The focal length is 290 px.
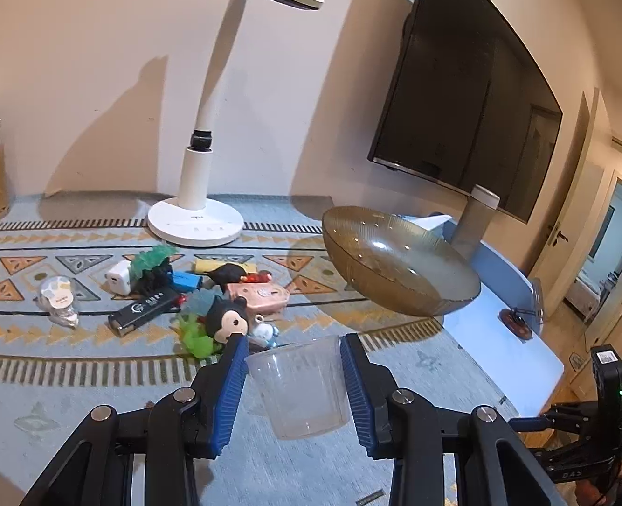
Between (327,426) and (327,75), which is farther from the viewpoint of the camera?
(327,75)

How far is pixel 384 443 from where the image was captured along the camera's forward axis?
0.061 m

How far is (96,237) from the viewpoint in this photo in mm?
324

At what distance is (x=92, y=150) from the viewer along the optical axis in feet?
1.213

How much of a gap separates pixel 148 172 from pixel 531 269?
6.994ft

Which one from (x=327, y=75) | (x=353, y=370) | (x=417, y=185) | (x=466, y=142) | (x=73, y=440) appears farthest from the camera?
(x=417, y=185)

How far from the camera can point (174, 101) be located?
1.312ft

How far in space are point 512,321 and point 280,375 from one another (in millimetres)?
554

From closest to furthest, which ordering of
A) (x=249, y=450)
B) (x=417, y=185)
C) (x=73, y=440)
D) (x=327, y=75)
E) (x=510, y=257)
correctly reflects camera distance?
(x=73, y=440)
(x=249, y=450)
(x=327, y=75)
(x=417, y=185)
(x=510, y=257)

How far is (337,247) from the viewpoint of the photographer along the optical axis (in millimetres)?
347

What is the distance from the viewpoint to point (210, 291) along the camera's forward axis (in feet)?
0.878

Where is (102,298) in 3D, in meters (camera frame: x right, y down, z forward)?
(-0.220, 0.046, 0.243)

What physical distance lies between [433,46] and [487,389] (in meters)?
0.602

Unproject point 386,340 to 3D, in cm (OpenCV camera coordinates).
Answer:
(9.4, 10.5, 33.0)

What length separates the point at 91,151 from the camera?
14.54 inches

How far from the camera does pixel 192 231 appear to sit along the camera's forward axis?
1.256 feet

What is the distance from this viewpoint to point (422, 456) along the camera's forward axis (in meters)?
0.050

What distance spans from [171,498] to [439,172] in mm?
698

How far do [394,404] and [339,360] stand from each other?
4.1 cm

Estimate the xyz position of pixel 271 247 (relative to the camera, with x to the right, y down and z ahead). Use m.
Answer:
(-0.061, -0.009, 0.446)

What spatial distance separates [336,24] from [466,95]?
328 mm

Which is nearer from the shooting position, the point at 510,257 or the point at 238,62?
the point at 238,62

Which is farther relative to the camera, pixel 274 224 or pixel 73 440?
pixel 274 224
